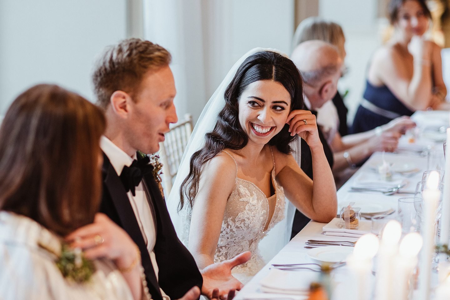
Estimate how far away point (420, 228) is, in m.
2.587
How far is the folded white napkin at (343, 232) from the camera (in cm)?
274.0
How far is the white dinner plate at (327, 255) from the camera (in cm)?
255.9
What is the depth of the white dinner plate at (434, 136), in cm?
400.7
